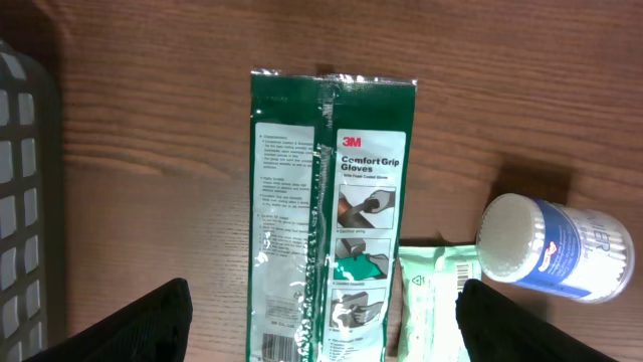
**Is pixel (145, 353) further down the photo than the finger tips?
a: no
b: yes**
b

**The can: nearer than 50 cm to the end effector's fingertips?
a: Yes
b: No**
a

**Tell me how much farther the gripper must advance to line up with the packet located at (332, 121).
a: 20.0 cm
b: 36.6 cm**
a

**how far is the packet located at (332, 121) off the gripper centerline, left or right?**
0.7 cm right

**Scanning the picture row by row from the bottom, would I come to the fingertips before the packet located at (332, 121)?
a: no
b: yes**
b

